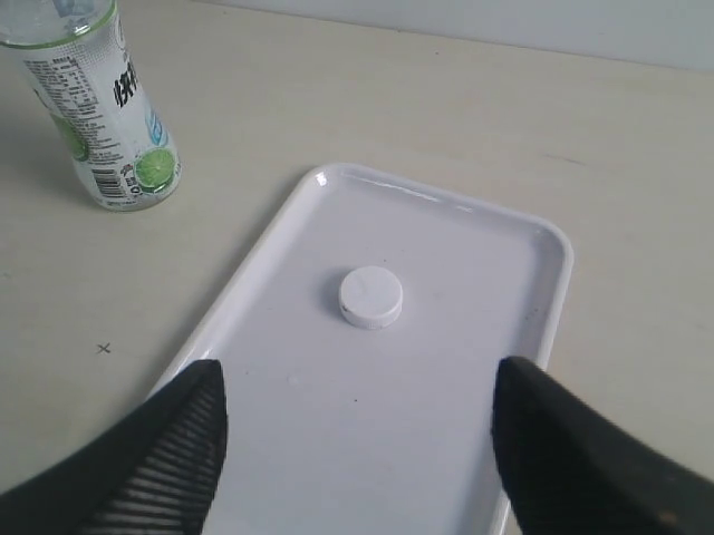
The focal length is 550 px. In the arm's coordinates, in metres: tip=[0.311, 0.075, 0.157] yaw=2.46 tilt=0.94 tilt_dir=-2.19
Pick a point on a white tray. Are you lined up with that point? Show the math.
White tray: at (360, 437)
Going straight down, the gripper lands at: (376, 519)
Offset right in the image ≈ -0.008 m
Offset up in the image ≈ 0.040 m
Image right, in the arm's axes = (cos(yaw), sin(yaw)) = (cos(2.46), sin(2.46)) = (-0.777, 0.630)
Image up, in the arm's axes = (-sin(yaw), cos(yaw)) = (-0.630, -0.777)
Move = offset right × image right + offset up × image up = -0.008 × (-0.777, 0.630) + 0.040 × (-0.630, -0.777) = (-0.019, -0.036) m
New position = tip + move = (0.311, 0.075) + (-0.019, -0.036) = (0.292, 0.039) m
Length of the move = √((-0.019)² + (-0.036)²) = 0.041 m
Lined up (within 0.02 m)? 0.041 ≥ 0.02, so no
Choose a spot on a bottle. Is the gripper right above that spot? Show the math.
Bottle: at (68, 45)
Going straight down, the gripper lands at: (376, 519)
Offset right in the image ≈ -0.165 m
Offset up in the image ≈ 0.220 m
Image right, in the arm's axes = (cos(yaw), sin(yaw)) = (cos(2.46), sin(2.46)) = (-0.777, 0.630)
Image up, in the arm's axes = (-sin(yaw), cos(yaw)) = (-0.630, -0.777)
Move = offset right × image right + offset up × image up = -0.165 × (-0.777, 0.630) + 0.220 × (-0.630, -0.777) = (-0.010, -0.275) m
New position = tip + move = (0.311, 0.075) + (-0.010, -0.275) = (0.301, -0.200) m
Length of the move = √((-0.010)² + (-0.275)²) = 0.275 m
Lined up (within 0.02 m)? 0.275 ≥ 0.02, so no
